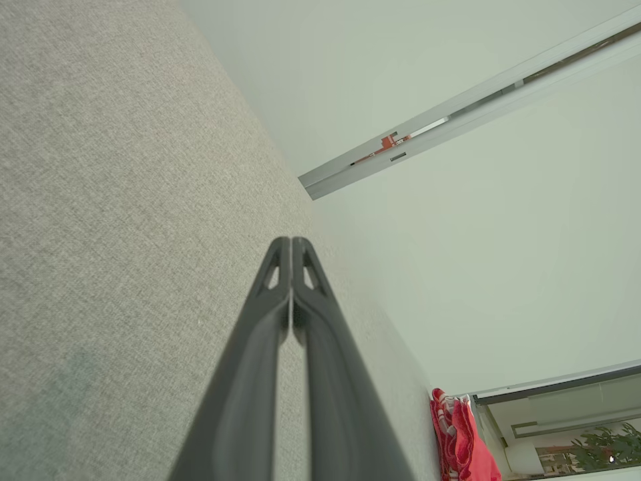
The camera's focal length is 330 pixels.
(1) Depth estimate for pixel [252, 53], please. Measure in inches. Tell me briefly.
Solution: Seen from the camera, pixel [252, 53] lies at a depth of 24.7 in.
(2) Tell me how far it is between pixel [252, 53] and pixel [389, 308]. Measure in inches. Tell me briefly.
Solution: The Euclidean distance from pixel [252, 53] to pixel [389, 308] measures 31.1 in.
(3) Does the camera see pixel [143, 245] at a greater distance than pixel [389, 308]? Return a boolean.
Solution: false
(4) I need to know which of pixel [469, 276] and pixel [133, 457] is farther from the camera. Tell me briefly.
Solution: Of pixel [469, 276] and pixel [133, 457], the camera is farther from pixel [469, 276].
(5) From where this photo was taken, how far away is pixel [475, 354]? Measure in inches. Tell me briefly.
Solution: Pixel [475, 354] sits 44.3 in from the camera.
